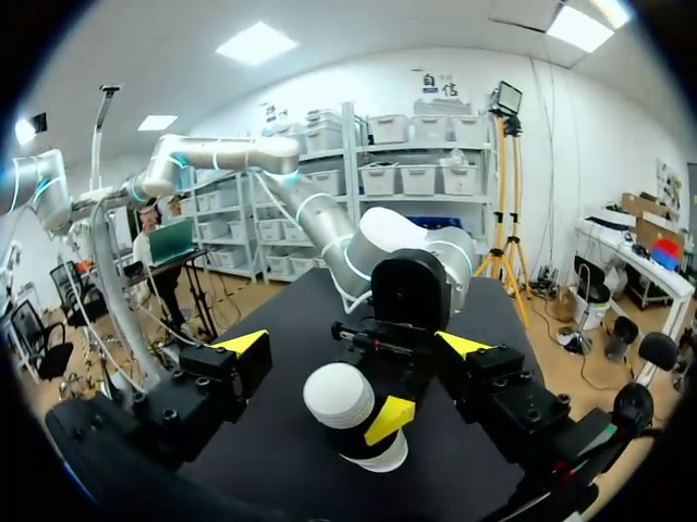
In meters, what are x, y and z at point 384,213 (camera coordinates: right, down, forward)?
(0.054, -0.071, 0.383)

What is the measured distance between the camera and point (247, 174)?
2.268m

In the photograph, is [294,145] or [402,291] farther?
[294,145]

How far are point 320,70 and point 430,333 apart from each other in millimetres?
2892

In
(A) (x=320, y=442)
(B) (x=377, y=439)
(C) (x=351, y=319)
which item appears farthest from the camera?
(C) (x=351, y=319)

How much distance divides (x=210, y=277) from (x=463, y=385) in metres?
3.417

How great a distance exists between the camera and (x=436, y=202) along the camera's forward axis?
203.7 cm

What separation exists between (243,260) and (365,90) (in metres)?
2.510

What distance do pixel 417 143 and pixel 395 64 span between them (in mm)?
1129

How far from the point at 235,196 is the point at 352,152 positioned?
1.663 m

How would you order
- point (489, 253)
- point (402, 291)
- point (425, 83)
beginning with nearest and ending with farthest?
point (402, 291), point (489, 253), point (425, 83)

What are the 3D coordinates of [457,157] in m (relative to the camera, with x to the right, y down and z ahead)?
(0.738, -0.693, 1.395)

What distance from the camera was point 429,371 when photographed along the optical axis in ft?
0.525

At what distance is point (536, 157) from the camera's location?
1542mm

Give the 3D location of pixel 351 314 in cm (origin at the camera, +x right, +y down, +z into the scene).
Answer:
(-0.5, 14.7, 55.4)

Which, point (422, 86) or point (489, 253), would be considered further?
point (422, 86)

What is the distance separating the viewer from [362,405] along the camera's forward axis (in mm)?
110

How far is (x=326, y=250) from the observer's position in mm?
453

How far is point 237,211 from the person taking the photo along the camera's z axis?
263.3 cm

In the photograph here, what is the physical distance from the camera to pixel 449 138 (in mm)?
1541

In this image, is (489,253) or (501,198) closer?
(501,198)

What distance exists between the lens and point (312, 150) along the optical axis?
1833 millimetres

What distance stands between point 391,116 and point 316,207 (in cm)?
146.5
